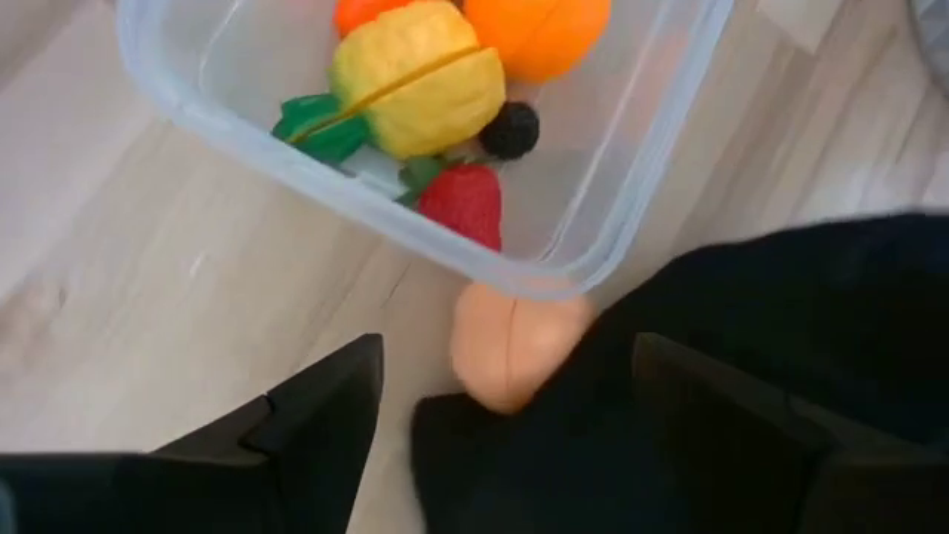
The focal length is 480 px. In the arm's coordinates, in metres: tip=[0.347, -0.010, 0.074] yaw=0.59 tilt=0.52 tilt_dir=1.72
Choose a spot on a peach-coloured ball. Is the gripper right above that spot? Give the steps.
Peach-coloured ball: at (506, 349)
Spot straight below the gripper: (468, 343)
Error right in the picture ~ 0.010 m
Error up in the picture ~ -0.001 m
Picture right, in the arm's axes = (cos(yaw), sin(yaw)) = (cos(0.59), sin(0.59)) = (0.831, 0.556)
Picture up, in the arm's axes = (-sin(yaw), cos(yaw)) = (-0.556, 0.831)
Move = error right * picture right + error up * picture up = 0.010 * (0.831, 0.556) + (-0.001) * (-0.556, 0.831) = (0.009, 0.005) m
New position = tip + move = (0.347, -0.010) + (0.009, 0.005) = (0.356, -0.005) m
Distance to move = sqrt(0.009**2 + 0.005**2) = 0.010 m
Lined up (within 0.02 m)? 0.010 < 0.02, so yes
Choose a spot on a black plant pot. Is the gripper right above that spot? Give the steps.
Black plant pot: at (771, 356)
Spot straight below the gripper: (468, 343)
Error right in the picture ~ 0.081 m
Error up in the picture ~ -0.003 m
Picture right, in the arm's axes = (cos(yaw), sin(yaw)) = (cos(0.59), sin(0.59)) = (0.831, 0.556)
Picture up, in the arm's axes = (-sin(yaw), cos(yaw)) = (-0.556, 0.831)
Move = error right * picture right + error up * picture up = 0.081 * (0.831, 0.556) + (-0.003) * (-0.556, 0.831) = (0.069, 0.043) m
New position = tip + move = (0.347, -0.010) + (0.069, 0.043) = (0.416, 0.033) m
Distance to move = sqrt(0.069**2 + 0.043**2) = 0.081 m
Lined up (within 0.02 m)? 0.081 >= 0.02, so no
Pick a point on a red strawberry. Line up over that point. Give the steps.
Red strawberry: at (463, 200)
Spot straight below the gripper: (468, 343)
Error right in the picture ~ 0.000 m
Error up in the picture ~ 0.050 m
Picture right, in the arm's axes = (cos(yaw), sin(yaw)) = (cos(0.59), sin(0.59)) = (0.831, 0.556)
Picture up, in the arm's axes = (-sin(yaw), cos(yaw)) = (-0.556, 0.831)
Move = error right * picture right + error up * picture up = 0.000 * (0.831, 0.556) + 0.050 * (-0.556, 0.831) = (-0.028, 0.042) m
New position = tip + move = (0.347, -0.010) + (-0.028, 0.042) = (0.319, 0.032) m
Distance to move = sqrt((-0.028)**2 + 0.042**2) = 0.050 m
Lined up already (within 0.02 m)? 0.050 >= 0.02, so no
